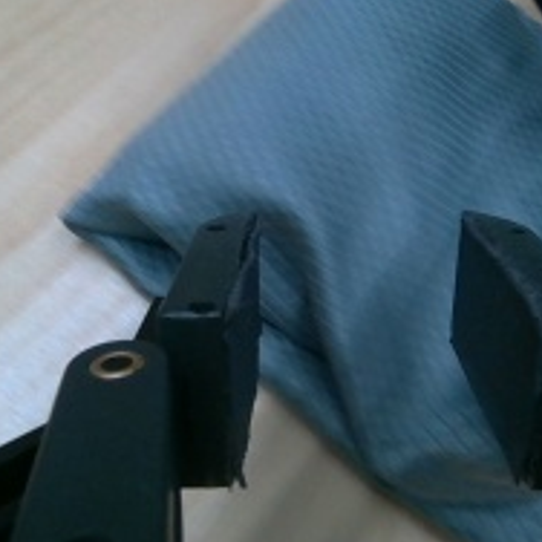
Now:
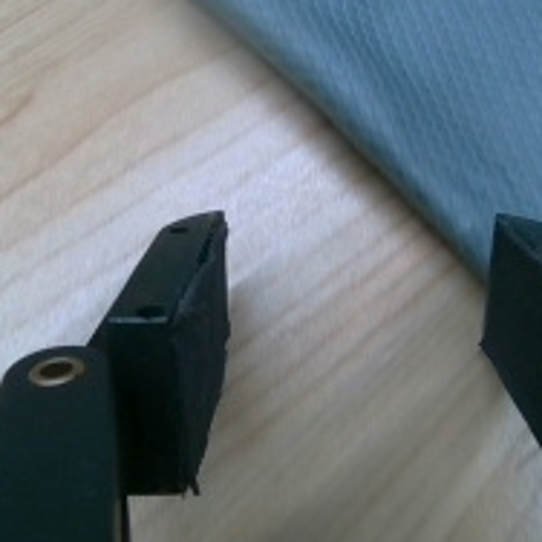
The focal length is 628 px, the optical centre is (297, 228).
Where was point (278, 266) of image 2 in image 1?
hidden
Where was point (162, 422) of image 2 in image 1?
on the gripper
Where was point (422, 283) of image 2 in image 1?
hidden
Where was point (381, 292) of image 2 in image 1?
hidden
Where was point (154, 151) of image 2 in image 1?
out of view
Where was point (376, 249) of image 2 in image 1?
hidden
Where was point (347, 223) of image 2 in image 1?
hidden
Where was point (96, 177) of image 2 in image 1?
out of view
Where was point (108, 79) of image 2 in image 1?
out of view
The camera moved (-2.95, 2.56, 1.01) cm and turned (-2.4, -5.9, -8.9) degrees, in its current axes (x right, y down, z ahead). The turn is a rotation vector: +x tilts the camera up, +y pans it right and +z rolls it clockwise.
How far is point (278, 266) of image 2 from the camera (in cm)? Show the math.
In image 1: hidden, so can't triangulate
Depth ≈ 11.5 cm
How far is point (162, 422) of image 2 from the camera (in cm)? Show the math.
In image 1: it moves with the camera, so can't triangulate
Depth ≈ 7.1 cm
